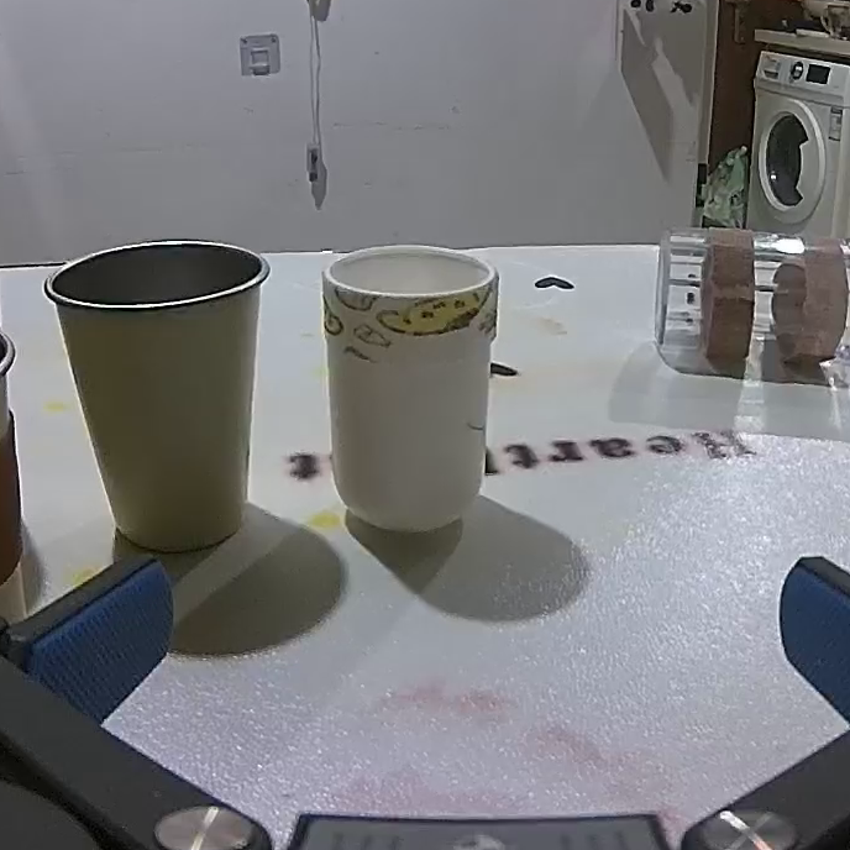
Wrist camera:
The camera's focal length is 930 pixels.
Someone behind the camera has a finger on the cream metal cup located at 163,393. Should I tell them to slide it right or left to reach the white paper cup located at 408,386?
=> Right.
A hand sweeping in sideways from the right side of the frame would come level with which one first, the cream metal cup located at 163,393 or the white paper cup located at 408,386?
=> The white paper cup.
